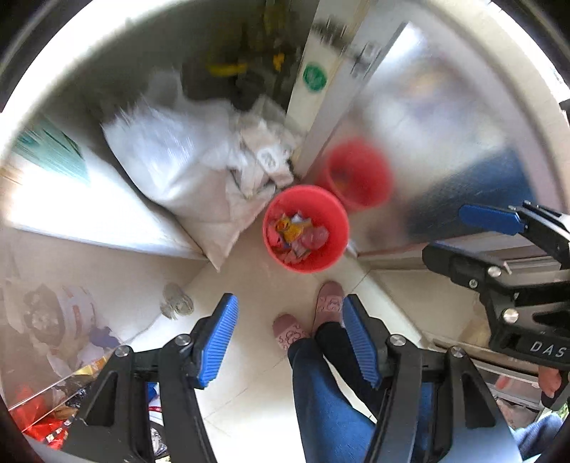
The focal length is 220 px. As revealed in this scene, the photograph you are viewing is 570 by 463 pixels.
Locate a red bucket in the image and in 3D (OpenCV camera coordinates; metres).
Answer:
(337,217), at (0.133, -0.059, 0.585)

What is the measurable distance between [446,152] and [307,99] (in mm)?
253

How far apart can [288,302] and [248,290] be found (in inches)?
5.87

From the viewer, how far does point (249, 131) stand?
0.405 metres

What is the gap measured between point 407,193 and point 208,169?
356mm

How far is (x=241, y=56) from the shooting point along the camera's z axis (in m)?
0.296

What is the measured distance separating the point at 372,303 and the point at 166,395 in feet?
2.835

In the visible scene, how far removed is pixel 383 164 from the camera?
1.103ft

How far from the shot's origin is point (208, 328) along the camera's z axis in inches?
3.12

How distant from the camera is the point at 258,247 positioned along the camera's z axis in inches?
30.05

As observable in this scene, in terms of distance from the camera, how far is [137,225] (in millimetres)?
230

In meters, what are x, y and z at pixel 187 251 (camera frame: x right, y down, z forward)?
(-0.214, 0.027, 0.430)

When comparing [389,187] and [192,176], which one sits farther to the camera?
[389,187]

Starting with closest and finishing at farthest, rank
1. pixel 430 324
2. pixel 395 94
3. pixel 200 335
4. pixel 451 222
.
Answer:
pixel 200 335
pixel 395 94
pixel 451 222
pixel 430 324

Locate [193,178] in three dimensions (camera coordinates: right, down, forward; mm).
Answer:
(-162, -102, 336)

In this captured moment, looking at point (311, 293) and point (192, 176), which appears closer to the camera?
point (192, 176)

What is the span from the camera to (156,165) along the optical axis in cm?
26.5

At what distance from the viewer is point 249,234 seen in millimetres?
764
